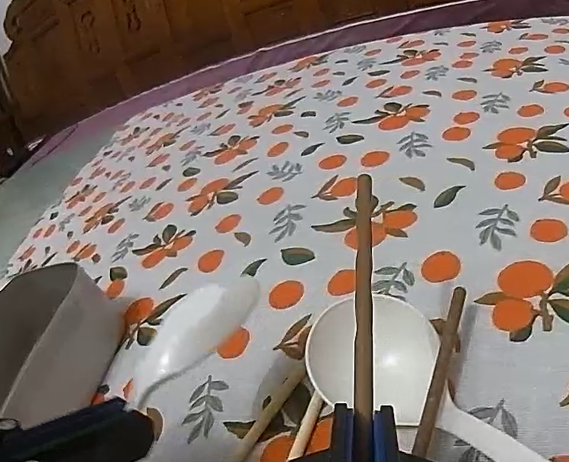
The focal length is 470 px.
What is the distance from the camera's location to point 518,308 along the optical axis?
19.2 cm

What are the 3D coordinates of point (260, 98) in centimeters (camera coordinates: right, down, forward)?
(-3.2, -15.9, 54.9)

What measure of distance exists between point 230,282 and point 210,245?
53 millimetres

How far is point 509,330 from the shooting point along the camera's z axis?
0.19 m

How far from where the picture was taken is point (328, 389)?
183 millimetres

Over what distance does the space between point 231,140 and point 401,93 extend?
176 mm

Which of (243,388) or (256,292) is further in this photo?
(256,292)

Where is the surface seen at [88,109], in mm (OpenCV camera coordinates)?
(-773, -489, 1691)

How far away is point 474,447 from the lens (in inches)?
6.03

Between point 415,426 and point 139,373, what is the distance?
0.17 metres

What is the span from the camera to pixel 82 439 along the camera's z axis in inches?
5.15

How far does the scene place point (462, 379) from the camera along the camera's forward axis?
178 mm

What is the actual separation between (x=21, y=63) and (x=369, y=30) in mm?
1545

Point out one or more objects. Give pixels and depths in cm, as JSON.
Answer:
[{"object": "dark brown chopstick", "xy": [363, 279], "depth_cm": 14.1}]

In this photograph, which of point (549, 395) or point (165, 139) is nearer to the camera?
point (549, 395)

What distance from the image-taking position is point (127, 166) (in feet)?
1.89

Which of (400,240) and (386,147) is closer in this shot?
(400,240)

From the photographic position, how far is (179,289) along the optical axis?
0.32 m
